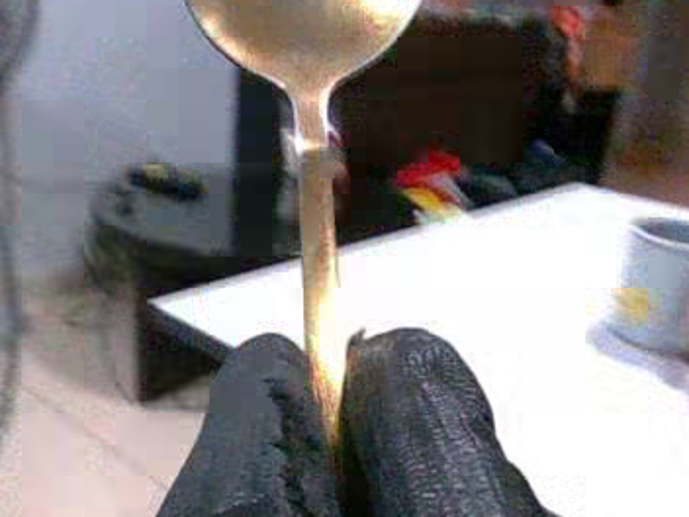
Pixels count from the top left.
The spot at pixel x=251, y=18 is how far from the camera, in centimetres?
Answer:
12.4 centimetres
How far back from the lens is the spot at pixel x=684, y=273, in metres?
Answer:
0.484 metres
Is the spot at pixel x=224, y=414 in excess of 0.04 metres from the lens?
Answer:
yes
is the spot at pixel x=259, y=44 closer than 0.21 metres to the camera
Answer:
yes
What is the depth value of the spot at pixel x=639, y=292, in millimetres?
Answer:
508 millimetres
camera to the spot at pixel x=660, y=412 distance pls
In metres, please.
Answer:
0.435 metres
